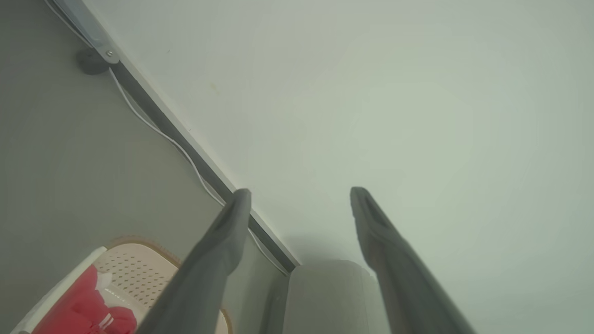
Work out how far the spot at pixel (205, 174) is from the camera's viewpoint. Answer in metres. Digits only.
0.763
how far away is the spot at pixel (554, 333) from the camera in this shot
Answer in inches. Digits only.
38.5
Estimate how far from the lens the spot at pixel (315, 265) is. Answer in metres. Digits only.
0.750
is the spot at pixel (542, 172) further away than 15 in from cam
yes
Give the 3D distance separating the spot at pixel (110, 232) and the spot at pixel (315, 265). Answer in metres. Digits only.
0.514
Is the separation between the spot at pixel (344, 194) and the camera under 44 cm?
no
